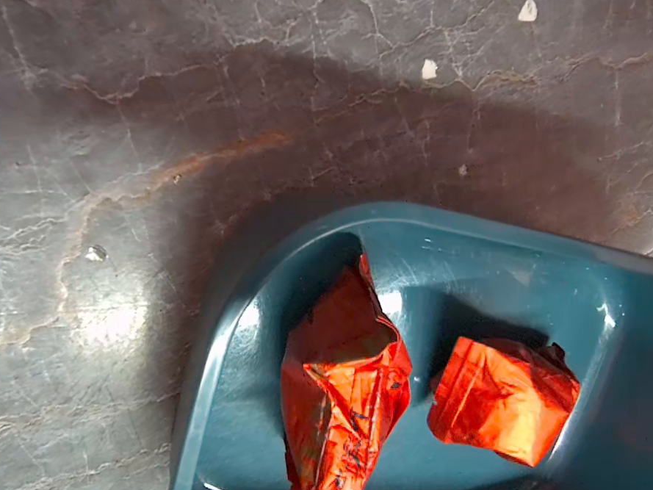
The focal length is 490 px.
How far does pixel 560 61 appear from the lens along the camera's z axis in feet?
0.73

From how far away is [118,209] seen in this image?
0.558ft

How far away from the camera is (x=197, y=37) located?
165 mm

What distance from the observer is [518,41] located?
0.21 metres

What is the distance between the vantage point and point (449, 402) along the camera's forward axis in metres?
0.24

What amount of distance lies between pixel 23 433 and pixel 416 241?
174 millimetres

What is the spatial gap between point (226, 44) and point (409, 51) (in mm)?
72

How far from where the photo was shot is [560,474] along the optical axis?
295 millimetres

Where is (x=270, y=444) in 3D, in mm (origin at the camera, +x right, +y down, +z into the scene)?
(-27, 85, 223)

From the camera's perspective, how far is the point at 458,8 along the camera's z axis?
19.9 centimetres

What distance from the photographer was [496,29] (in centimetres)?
20.8

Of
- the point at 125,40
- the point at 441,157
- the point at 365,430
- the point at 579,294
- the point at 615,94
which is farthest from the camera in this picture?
the point at 579,294

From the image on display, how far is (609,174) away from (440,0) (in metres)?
0.12

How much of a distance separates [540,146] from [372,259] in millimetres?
92

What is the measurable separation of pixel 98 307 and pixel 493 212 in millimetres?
174

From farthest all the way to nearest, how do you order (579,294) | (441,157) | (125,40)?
(579,294) > (441,157) > (125,40)

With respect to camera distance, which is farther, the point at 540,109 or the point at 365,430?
the point at 540,109

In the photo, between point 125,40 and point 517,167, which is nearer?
point 125,40

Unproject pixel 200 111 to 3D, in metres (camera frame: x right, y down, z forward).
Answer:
(-0.045, -0.044, 0.172)

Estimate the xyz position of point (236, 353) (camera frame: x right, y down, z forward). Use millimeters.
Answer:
(-39, 42, 203)

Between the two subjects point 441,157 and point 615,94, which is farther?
point 615,94

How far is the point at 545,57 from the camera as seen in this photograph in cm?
22.0

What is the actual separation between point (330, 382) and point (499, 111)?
129mm
